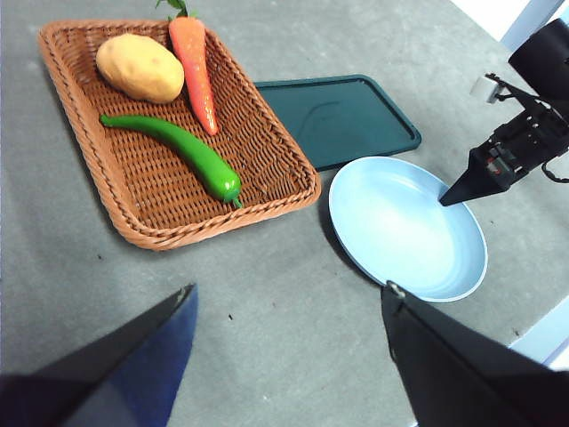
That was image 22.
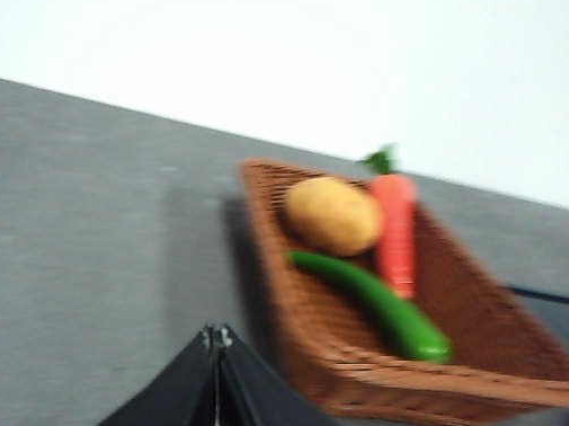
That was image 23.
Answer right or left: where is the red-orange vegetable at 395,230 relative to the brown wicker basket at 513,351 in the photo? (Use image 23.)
Left

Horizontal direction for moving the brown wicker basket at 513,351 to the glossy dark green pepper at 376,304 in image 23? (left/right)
Left

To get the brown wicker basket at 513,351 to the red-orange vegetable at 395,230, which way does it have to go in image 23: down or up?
Up

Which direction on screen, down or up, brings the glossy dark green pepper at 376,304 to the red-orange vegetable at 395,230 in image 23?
Up

